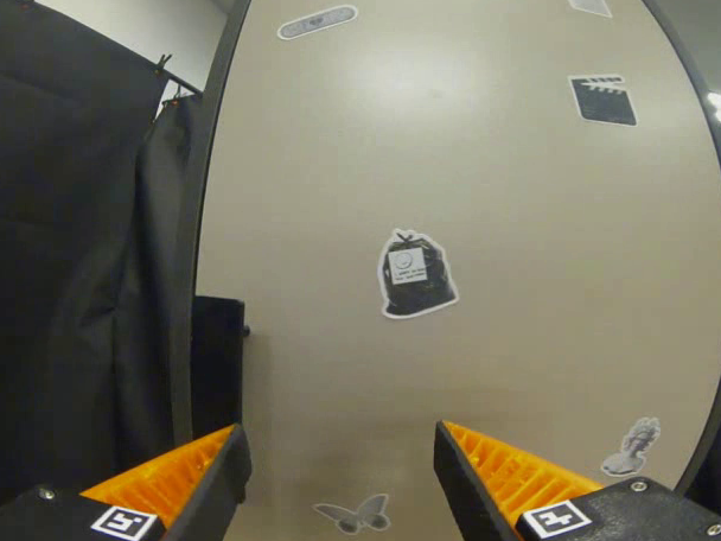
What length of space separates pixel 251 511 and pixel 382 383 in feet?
0.505

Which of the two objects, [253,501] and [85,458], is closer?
[253,501]

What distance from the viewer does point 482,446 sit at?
0.124 m

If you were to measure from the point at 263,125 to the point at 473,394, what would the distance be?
0.751ft

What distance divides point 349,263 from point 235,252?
0.072m

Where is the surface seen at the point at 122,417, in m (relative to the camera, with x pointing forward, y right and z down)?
(0.772, -0.608, 0.440)

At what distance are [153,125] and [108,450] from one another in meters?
1.195

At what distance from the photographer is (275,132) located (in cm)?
22.6

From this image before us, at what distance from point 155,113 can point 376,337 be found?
4.513ft

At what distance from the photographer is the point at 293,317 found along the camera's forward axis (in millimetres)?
216

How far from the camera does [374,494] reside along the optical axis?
0.662ft

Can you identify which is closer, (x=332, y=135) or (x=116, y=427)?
(x=332, y=135)

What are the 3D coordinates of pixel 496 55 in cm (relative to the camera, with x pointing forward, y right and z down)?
(20.3, 9.3, -16.1)

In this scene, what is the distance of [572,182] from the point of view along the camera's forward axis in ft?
0.627

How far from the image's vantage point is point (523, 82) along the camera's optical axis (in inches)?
7.83

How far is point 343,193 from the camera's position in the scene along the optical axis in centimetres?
21.5

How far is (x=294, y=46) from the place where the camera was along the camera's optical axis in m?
0.229

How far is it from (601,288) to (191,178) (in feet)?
0.891

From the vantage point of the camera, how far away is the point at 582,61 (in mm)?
191

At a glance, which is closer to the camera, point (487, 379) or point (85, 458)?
point (487, 379)

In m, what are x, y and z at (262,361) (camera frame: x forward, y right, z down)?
(0.218, -0.059, 0.063)
